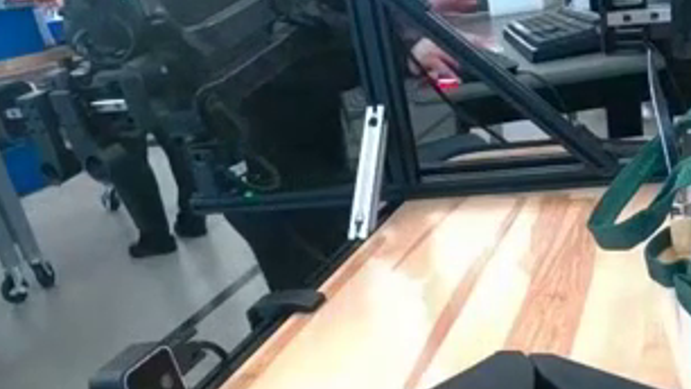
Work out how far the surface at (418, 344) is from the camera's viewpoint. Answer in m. Roughly 0.497m.
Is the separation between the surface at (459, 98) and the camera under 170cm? yes
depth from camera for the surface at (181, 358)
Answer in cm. Its depth is about 49.5cm.
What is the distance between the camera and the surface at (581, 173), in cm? The depth is 73.9cm.
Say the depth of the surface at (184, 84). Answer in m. 0.903m.
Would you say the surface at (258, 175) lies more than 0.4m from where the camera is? yes
